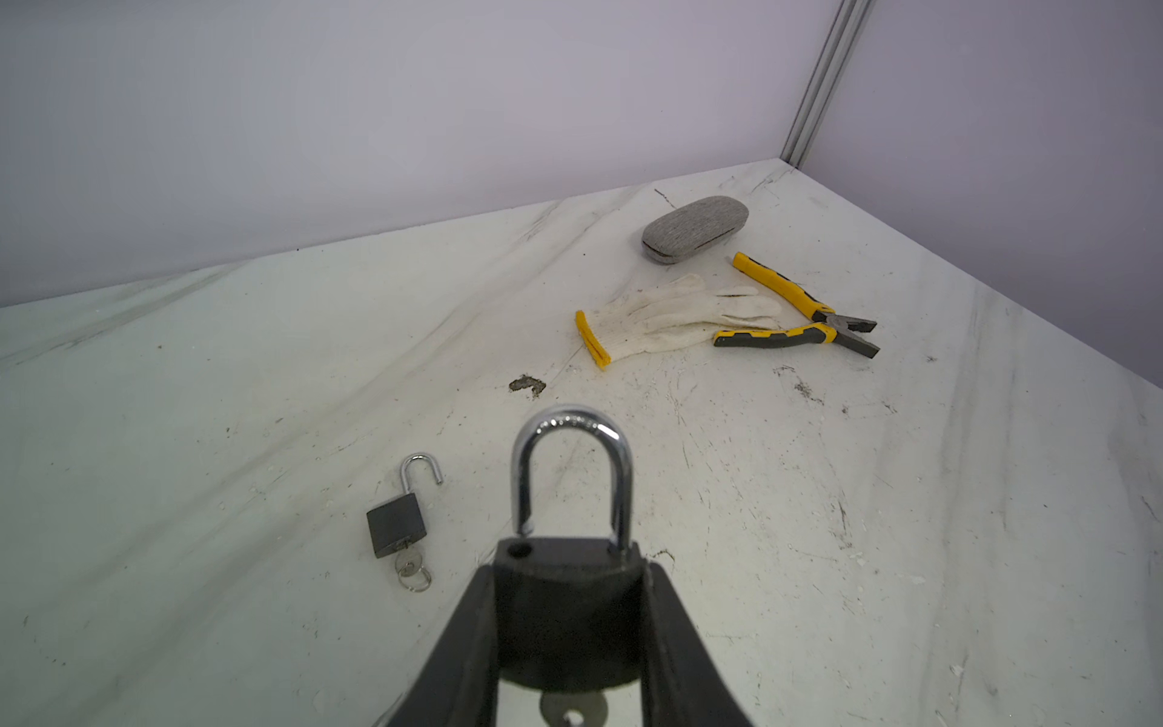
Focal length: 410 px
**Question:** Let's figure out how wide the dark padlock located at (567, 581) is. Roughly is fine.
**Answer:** 3 cm

